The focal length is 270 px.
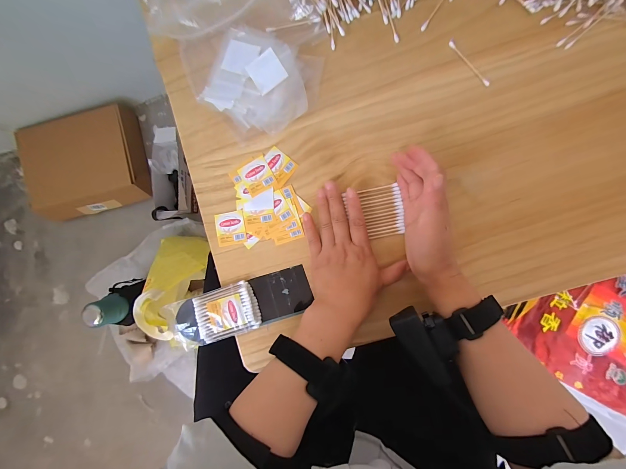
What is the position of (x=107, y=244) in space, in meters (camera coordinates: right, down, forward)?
(-0.769, 0.037, 1.004)

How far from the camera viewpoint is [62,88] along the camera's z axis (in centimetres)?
92.5

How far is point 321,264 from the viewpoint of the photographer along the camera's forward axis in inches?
12.56

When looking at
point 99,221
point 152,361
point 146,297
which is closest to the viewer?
point 146,297

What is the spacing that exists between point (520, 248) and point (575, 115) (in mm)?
171

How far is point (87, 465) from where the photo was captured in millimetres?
1019

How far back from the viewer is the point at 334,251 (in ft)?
1.04

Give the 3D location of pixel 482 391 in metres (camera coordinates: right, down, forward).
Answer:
(0.155, 0.143, 0.244)

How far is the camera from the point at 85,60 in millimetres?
973

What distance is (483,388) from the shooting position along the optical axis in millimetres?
243

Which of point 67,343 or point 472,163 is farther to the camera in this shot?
point 67,343

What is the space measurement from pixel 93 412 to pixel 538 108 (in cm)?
149.0

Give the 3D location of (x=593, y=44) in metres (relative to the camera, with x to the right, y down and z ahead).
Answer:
(0.331, -0.224, 0.316)

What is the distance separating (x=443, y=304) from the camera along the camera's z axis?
10.26 inches

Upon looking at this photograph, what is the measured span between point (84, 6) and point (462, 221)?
4.655 feet

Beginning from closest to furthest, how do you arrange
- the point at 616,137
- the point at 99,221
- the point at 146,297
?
the point at 616,137, the point at 146,297, the point at 99,221

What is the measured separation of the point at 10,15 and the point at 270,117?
3.443ft

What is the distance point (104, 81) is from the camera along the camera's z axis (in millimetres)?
1040

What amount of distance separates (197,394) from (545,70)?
62.3 centimetres

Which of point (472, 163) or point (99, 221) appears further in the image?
point (99, 221)

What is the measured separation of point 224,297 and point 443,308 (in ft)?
0.83

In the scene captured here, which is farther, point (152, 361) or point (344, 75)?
point (152, 361)

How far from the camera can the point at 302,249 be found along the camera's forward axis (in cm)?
34.3
